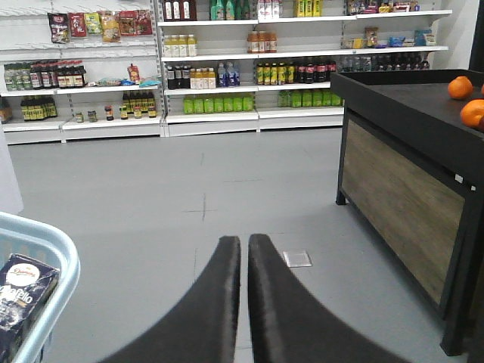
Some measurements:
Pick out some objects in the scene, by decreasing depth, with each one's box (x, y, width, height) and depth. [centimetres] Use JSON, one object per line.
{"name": "green bottle", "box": [302, 89, 10, 18], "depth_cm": 386.1}
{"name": "green bottle", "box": [291, 90, 11, 17], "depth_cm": 384.8}
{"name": "green bottle", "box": [213, 95, 11, 18], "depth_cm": 379.5}
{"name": "green bottle", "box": [243, 94, 10, 17], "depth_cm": 378.7}
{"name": "white store shelf", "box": [257, 107, 87, 12], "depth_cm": 378.0}
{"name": "white store shelf", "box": [166, 110, 93, 14], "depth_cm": 371.4}
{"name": "white store shelf", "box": [164, 84, 94, 11], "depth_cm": 366.2}
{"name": "hanging snack bag", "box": [137, 10, 16, 25], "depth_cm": 361.2}
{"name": "hanging snack bag", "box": [119, 11, 19, 25], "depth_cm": 358.9}
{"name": "hanging snack bag", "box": [99, 11, 21, 31], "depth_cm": 356.3}
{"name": "hanging snack bag", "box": [84, 12, 18, 23], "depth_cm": 355.7}
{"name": "hanging snack bag", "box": [68, 13, 19, 24], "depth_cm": 354.3}
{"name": "hanging snack bag", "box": [48, 13, 22, 31], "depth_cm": 351.8}
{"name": "orange fruit", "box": [448, 76, 25, 24], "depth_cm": 154.3}
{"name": "orange fruit", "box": [461, 99, 23, 32], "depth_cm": 115.9}
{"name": "light blue plastic basket", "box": [0, 212, 80, 151], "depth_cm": 36.0}
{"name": "black snack package", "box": [0, 254, 59, 109], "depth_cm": 30.7}

